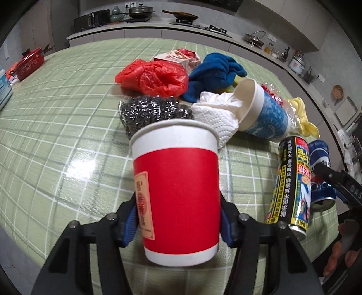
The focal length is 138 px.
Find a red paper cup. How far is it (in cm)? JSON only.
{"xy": [176, 200], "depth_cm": 7.6}
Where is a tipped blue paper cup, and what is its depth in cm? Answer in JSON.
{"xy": [265, 117], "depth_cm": 13.9}
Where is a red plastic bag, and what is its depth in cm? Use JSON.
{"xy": [156, 77], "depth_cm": 16.8}
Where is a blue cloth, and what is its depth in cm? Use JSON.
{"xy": [217, 70], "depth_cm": 17.1}
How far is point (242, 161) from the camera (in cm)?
16.4
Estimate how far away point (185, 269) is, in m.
0.094
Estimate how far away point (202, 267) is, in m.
0.096
